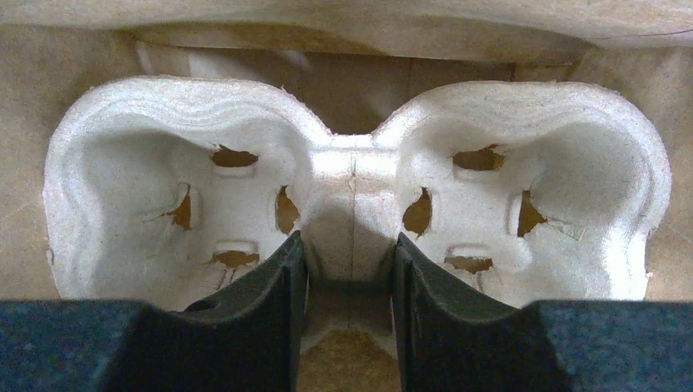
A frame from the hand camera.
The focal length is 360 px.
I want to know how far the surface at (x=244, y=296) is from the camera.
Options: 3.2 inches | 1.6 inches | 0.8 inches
3.2 inches
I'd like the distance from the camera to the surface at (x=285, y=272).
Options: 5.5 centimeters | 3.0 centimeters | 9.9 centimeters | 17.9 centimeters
9.9 centimeters
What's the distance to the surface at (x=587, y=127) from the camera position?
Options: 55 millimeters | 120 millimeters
120 millimeters
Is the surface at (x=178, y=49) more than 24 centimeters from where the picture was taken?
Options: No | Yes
No
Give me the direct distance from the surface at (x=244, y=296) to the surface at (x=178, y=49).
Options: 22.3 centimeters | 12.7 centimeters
12.7 centimeters
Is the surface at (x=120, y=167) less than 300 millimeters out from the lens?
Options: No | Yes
Yes
